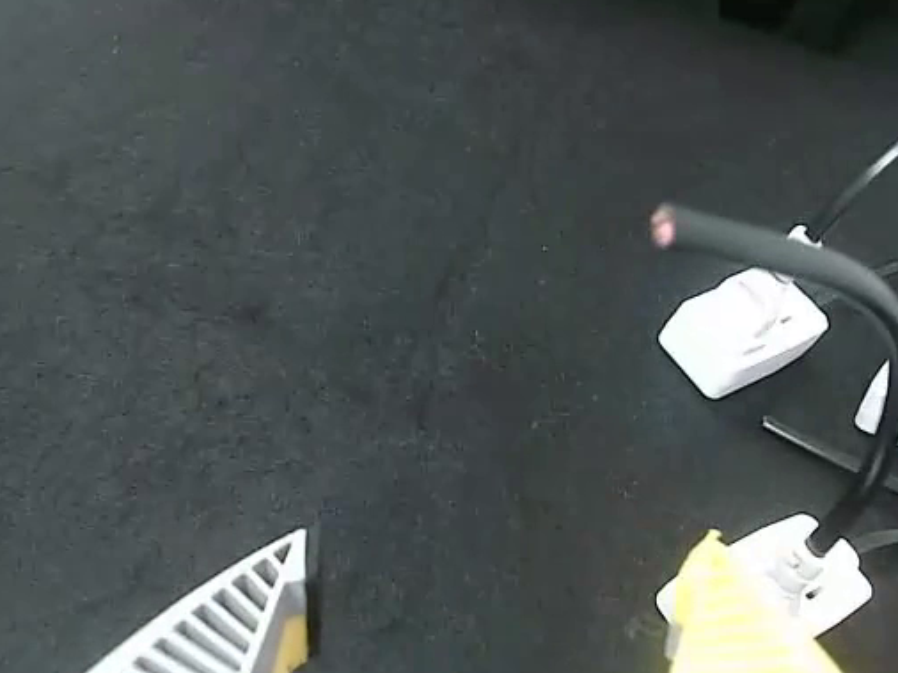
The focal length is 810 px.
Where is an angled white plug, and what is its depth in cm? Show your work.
Pixel: (735, 334)
Opposite edges: (719, 286), (767, 375)
Apparent size = sqrt((767 - 719)^2 + (375 - 286)^2) = 101 px
Actual size ≈ 3.3 cm
Distance = focal length * actual size / apparent size = 810 * 3.3 / 101 = 26.5 cm
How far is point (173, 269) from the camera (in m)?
0.271
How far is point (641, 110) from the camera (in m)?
0.339
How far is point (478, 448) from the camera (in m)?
0.248
